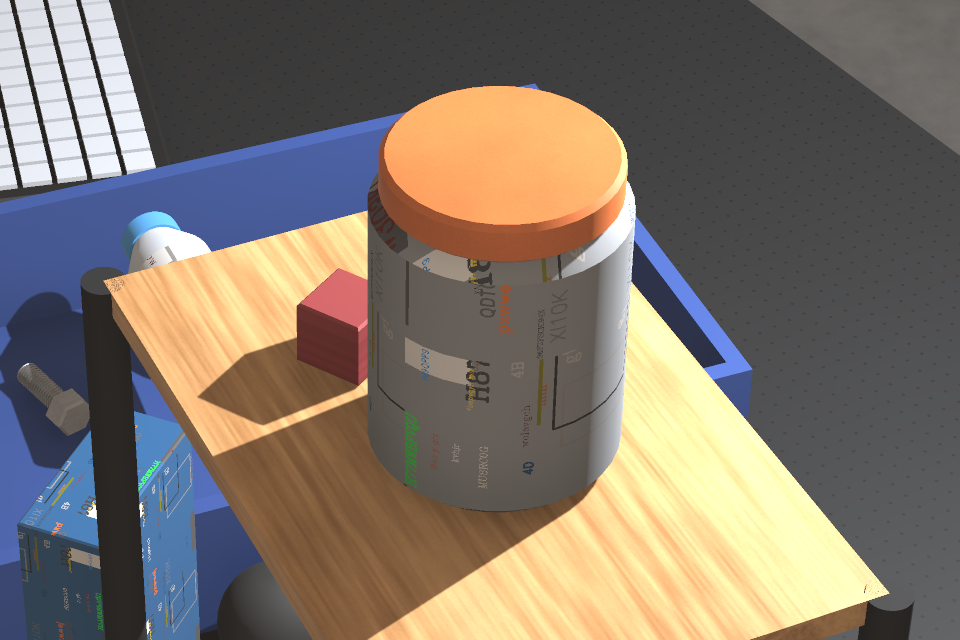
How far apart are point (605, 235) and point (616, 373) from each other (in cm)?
6.0

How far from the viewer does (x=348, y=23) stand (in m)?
1.911

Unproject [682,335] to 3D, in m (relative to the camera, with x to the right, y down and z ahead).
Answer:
(0.100, 0.008, 1.596)

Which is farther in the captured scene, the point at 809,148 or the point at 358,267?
the point at 809,148

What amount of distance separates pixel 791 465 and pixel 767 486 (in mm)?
512

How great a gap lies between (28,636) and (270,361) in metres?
0.268

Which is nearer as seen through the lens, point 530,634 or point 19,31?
point 530,634

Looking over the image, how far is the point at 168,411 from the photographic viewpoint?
1625mm

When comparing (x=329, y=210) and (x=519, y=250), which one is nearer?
(x=519, y=250)

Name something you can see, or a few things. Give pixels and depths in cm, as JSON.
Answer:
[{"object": "bolt", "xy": [56, 399], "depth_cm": 160.2}]

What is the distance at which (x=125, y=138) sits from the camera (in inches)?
70.29

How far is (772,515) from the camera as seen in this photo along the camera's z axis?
42.83 inches

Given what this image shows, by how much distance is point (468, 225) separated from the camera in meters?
1.011

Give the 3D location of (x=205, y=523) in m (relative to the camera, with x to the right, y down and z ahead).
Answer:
(-0.125, 0.093, 1.464)

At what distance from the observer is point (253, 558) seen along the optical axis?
1.490 meters

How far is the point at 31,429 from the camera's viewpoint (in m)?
1.612

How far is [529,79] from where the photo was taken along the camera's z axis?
1869 millimetres

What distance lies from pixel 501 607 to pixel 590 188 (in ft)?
0.461
